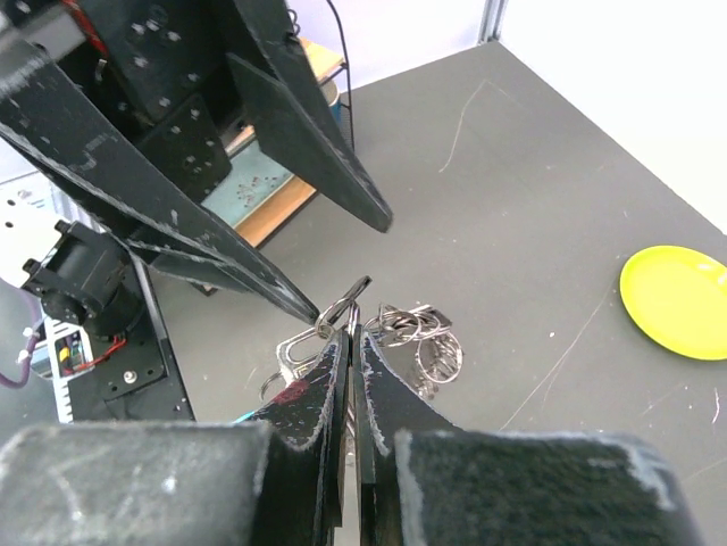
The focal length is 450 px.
Q: Next: depth of point (30,175) minus depth of point (195,63). (in m) Answer in a sentence.
A: The depth offset of point (30,175) relative to point (195,63) is 0.504 m.
Q: Next: depth of point (384,274) minus depth of point (114,132). (in m) Answer in a sentence.
A: The depth offset of point (384,274) relative to point (114,132) is 0.444 m.
Q: point (130,342) further than 0.4 m from cam
Answer yes or no.
A: yes
Q: What depth would a depth sensor at the camera report for point (23,411) in m? Answer in a sentence.
A: The z-distance from the camera to point (23,411) is 0.483 m.
Q: So how far away from us is point (2,383) in this picture in m? Answer in a sentence.
A: Measured from the camera, point (2,383) is 0.495 m away.
Q: How far off is point (130,342) from point (195,63) in m? Answer in a sentence.
A: The segment joining point (195,63) and point (130,342) has a length of 0.443 m.
Q: Length of the straight line joining point (23,411) and point (2,383) in m? Answer in a sentence.
A: A straight line from point (23,411) to point (2,383) would be 0.043 m long.
